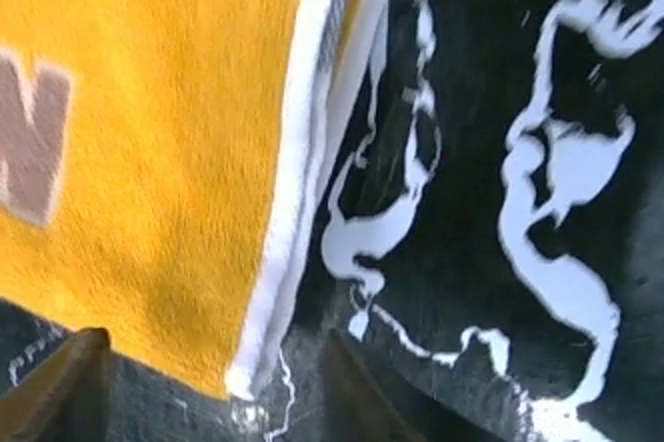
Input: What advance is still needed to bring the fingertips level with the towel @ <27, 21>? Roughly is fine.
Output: 7 cm
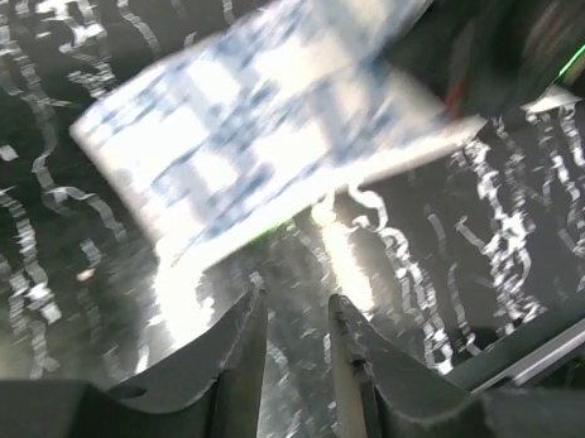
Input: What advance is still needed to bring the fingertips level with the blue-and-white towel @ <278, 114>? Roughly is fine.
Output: 19 cm
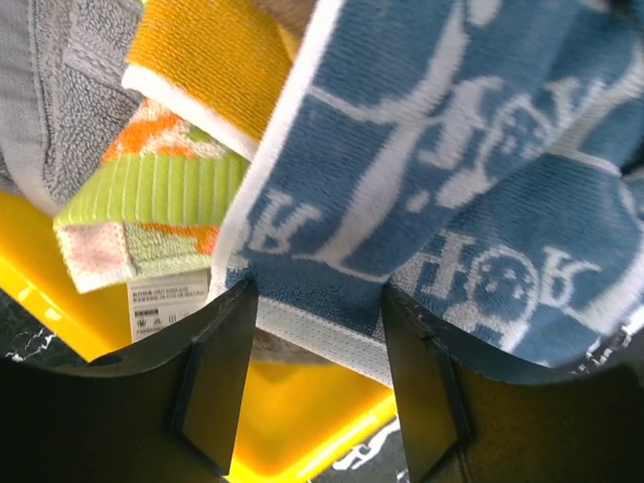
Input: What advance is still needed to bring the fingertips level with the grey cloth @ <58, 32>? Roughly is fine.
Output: 5 cm
